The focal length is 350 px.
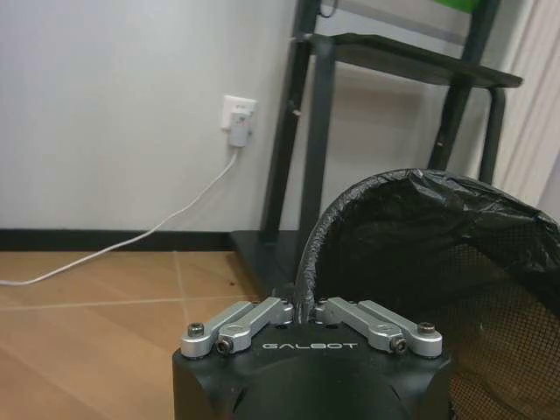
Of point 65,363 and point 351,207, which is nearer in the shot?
point 351,207

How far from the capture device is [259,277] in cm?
74.5

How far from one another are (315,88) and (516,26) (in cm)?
69.7

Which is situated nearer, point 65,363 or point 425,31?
point 65,363

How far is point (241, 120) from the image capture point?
0.88 metres

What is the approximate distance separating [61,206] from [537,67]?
135.2 centimetres

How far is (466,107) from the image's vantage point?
106.6cm

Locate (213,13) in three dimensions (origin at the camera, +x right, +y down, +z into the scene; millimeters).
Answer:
(-154, -469, 792)

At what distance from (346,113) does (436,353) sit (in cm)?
94.3

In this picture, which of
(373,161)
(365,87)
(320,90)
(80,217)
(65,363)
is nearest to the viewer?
(65,363)

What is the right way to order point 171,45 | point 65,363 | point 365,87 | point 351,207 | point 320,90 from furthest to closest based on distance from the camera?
1. point 365,87
2. point 171,45
3. point 320,90
4. point 65,363
5. point 351,207

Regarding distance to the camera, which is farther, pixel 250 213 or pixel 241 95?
pixel 250 213

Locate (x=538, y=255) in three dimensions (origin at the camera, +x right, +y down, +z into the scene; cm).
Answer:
(17.7, 2.6, 23.5)

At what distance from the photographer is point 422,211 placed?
0.25 meters

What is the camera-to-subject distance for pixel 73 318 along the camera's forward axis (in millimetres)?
654

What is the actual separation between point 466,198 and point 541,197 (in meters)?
1.27

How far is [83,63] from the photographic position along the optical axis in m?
0.74

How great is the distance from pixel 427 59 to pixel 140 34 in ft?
2.02

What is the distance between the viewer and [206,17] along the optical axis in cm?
79.0

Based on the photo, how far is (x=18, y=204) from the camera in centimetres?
79.9

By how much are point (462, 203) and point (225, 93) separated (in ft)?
2.44

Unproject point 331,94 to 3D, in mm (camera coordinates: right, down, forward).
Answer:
(98, -237, 671)

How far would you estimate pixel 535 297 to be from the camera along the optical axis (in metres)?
0.24
